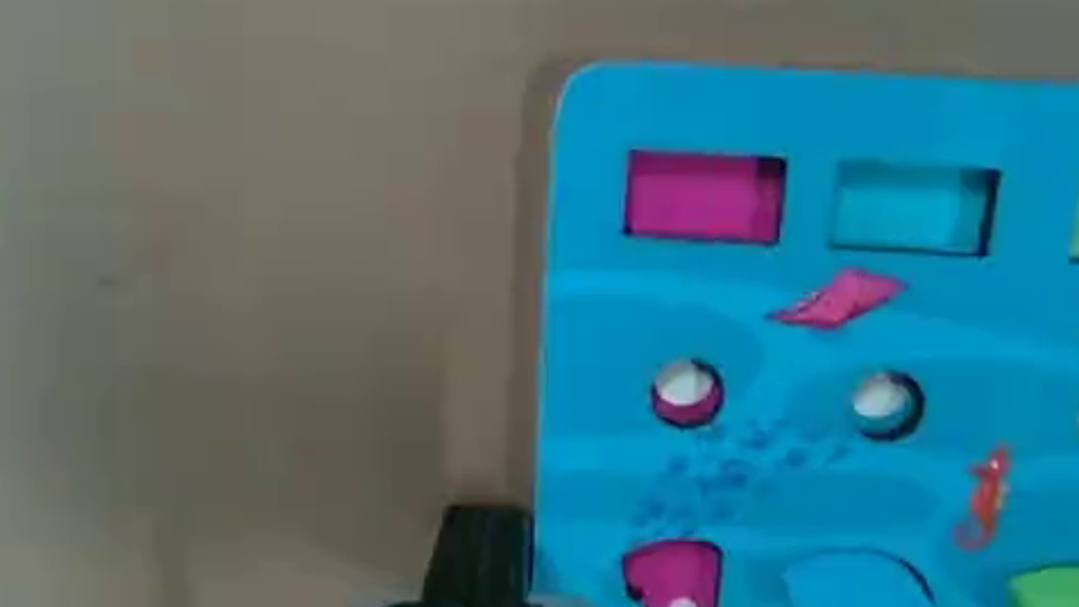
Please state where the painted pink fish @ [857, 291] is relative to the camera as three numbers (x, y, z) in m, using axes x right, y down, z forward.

(0.050, 0.004, 0.138)

